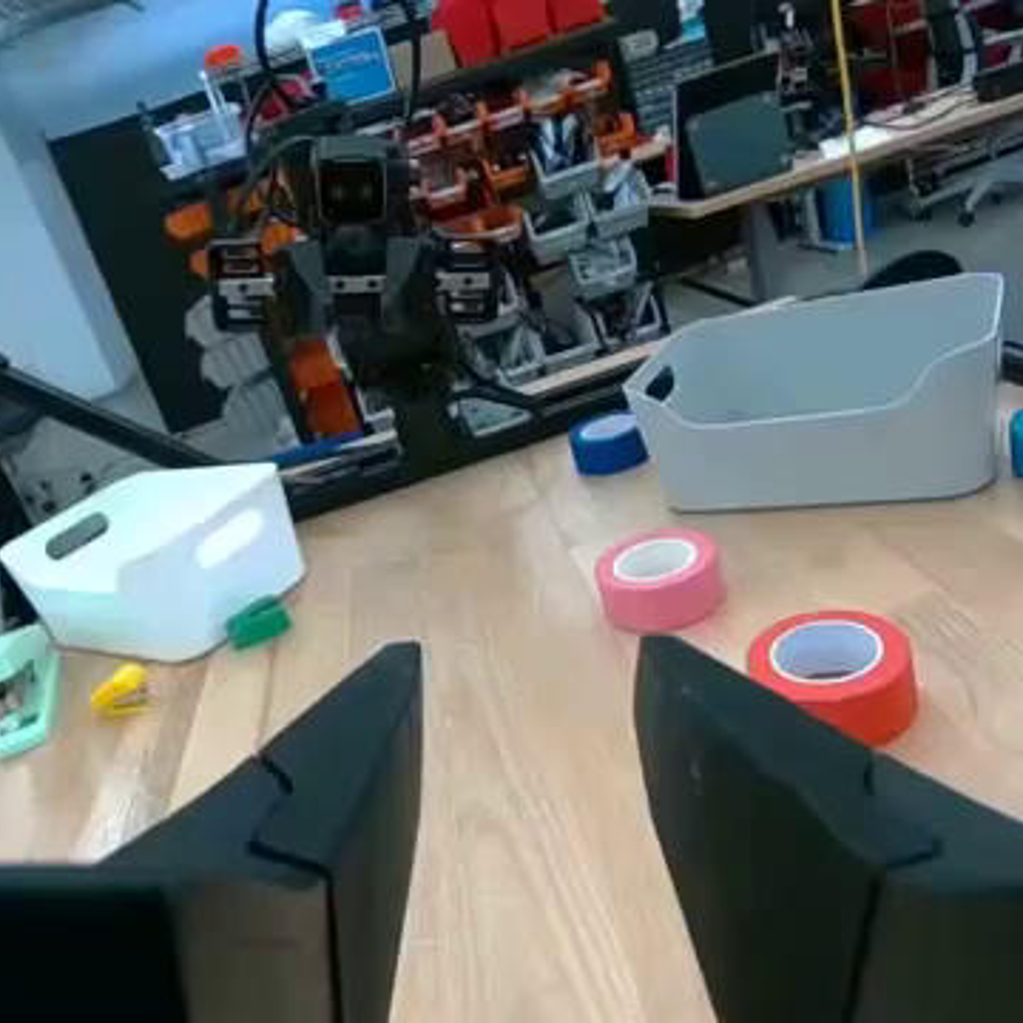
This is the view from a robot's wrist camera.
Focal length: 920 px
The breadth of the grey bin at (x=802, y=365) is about 0.18 meters.
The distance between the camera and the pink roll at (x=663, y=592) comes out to 0.44 meters.
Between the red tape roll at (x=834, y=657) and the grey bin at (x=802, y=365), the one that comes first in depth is the red tape roll.
